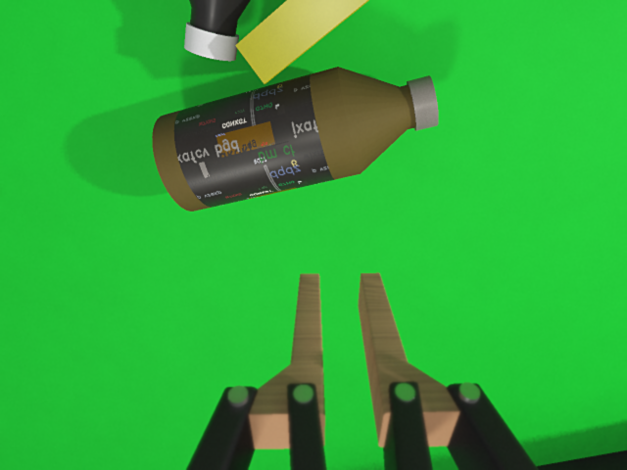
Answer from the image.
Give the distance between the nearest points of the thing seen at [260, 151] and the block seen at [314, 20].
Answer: About 0.5cm.
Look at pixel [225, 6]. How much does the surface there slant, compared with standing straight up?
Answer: About 49 deg.
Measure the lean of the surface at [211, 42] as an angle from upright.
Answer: About 76 deg.
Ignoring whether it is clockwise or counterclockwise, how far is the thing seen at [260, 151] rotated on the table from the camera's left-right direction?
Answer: About 15 deg.
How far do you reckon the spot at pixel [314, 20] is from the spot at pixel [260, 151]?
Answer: About 7.4cm.
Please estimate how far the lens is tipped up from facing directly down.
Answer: About 31 deg.
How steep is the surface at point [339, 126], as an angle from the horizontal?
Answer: About 13 deg.
